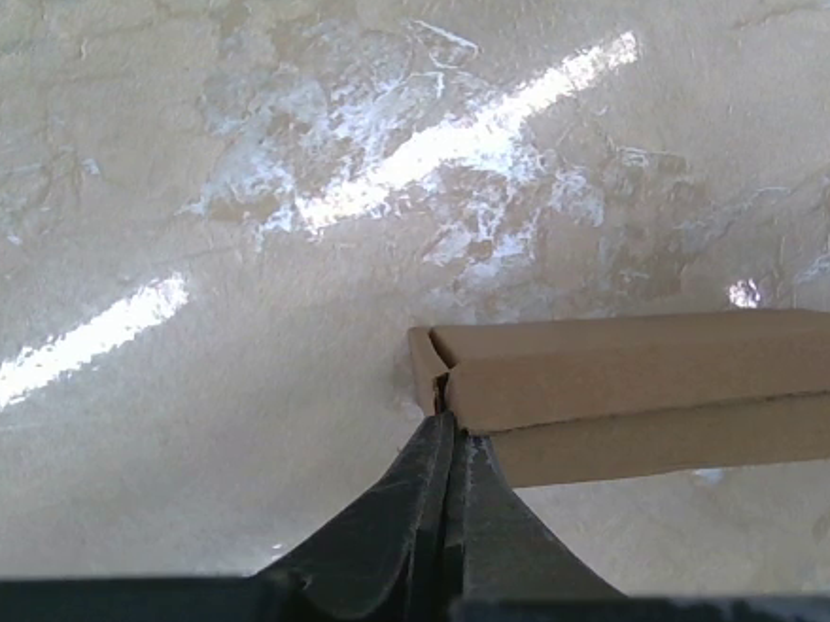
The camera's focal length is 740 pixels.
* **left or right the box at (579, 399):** right
